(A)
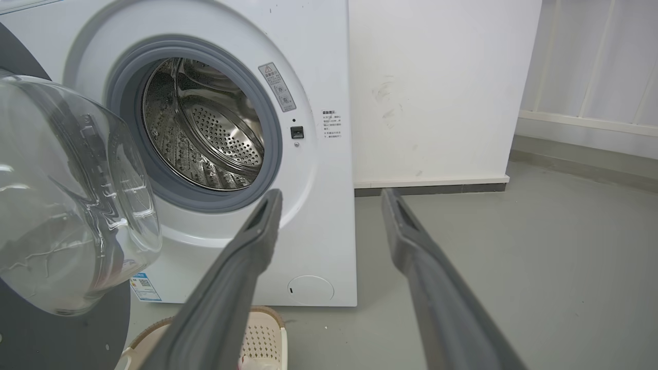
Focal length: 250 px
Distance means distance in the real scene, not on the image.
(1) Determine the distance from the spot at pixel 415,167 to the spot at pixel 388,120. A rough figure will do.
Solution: about 24cm
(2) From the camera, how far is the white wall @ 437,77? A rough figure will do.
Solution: about 92cm
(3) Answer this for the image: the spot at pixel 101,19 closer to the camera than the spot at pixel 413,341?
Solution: yes
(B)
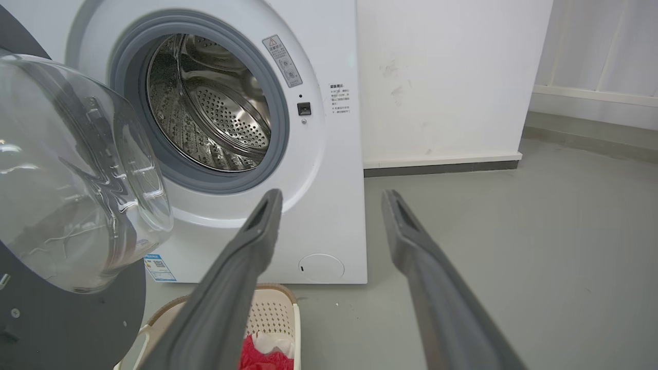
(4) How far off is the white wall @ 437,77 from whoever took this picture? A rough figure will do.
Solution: about 92cm
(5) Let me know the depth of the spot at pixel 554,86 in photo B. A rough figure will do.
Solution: about 121cm
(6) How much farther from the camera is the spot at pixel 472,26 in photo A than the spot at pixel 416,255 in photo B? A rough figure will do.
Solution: 76cm
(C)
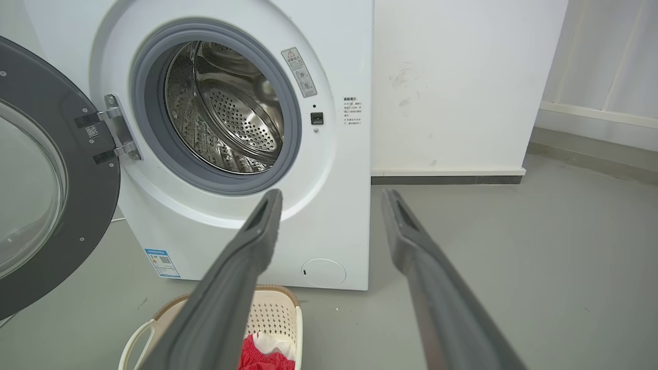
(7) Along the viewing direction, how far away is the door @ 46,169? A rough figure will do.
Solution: about 41cm
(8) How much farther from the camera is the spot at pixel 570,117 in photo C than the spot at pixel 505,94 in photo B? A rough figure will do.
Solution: 30cm
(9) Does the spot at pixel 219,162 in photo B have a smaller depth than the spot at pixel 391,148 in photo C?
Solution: yes
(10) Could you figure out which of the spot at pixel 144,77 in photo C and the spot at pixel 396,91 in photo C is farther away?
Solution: the spot at pixel 396,91 in photo C
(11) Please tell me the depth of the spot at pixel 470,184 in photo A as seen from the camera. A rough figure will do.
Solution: about 110cm
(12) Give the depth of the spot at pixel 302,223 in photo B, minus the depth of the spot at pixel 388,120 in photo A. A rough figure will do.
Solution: -44cm
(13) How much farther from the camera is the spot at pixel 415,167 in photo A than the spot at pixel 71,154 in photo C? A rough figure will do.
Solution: 64cm
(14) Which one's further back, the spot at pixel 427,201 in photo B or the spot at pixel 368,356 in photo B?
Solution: the spot at pixel 427,201 in photo B
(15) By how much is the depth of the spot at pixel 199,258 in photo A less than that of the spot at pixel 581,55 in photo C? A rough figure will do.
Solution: 48cm
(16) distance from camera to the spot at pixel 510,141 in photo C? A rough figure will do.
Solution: about 100cm
